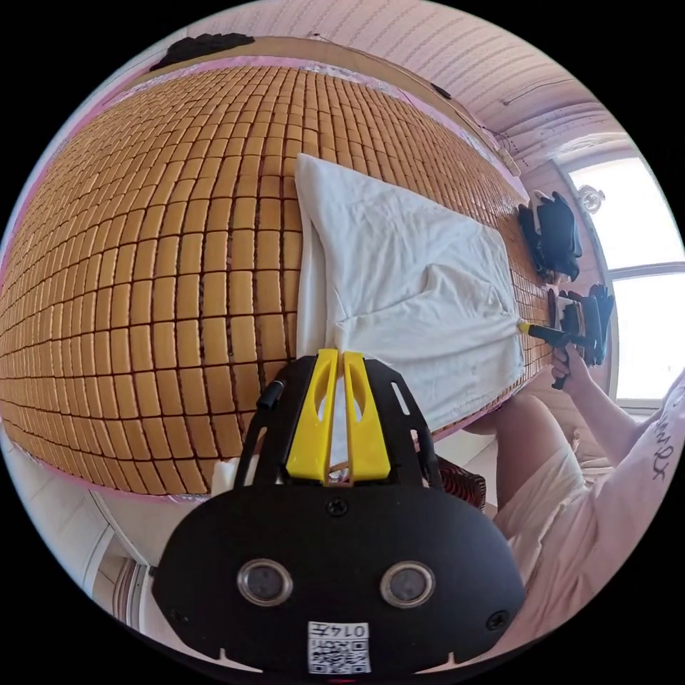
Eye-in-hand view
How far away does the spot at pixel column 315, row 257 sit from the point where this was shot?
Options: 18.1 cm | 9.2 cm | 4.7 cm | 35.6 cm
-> 18.1 cm
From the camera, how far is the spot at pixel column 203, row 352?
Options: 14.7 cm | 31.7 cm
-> 14.7 cm
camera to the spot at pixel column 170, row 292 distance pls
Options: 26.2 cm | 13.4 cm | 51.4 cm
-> 13.4 cm
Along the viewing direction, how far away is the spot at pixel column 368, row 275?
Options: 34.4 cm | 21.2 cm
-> 21.2 cm
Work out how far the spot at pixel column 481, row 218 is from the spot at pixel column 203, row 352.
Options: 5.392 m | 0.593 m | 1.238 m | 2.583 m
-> 0.593 m
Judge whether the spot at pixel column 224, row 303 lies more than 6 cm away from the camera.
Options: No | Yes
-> Yes
